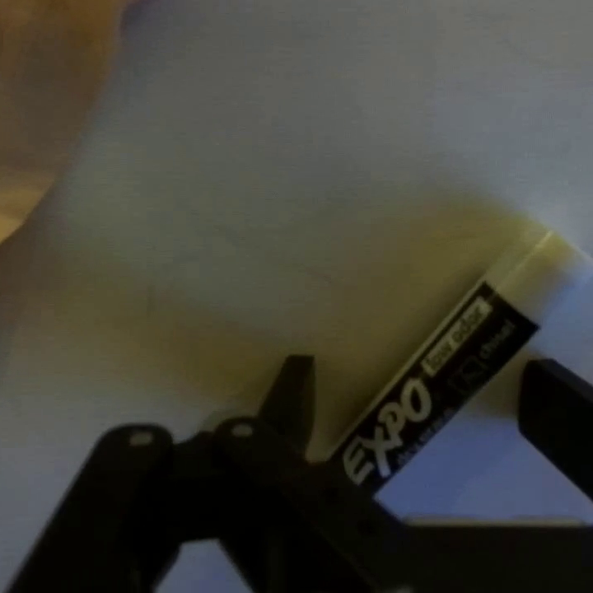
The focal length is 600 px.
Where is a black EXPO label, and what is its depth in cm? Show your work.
Location: (486, 332)
Endpoints: (405, 369), (455, 413)
Apparent size = sqrt((455 - 405)**2 + (413 - 369)**2) = 67 px
Actual size ~ 1.6 cm
Depth = focal length * actual size / apparent size = 600 * 1.6 / 67 = 14.3 cm
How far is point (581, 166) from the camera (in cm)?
13.9
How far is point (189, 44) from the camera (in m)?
0.130
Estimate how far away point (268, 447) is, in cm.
11.4
